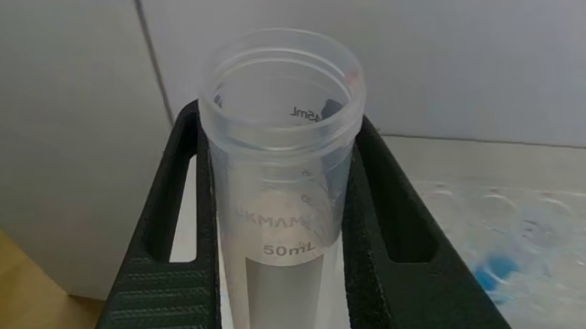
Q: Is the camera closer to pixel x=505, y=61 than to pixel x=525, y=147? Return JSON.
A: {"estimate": true}
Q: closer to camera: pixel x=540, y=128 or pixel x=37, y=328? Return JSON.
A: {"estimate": "pixel x=540, y=128"}
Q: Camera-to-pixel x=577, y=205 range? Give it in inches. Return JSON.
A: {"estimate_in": 17.7}
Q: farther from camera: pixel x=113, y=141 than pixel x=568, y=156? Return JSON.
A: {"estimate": true}
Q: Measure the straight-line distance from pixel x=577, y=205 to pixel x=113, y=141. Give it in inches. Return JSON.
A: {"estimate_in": 19.4}
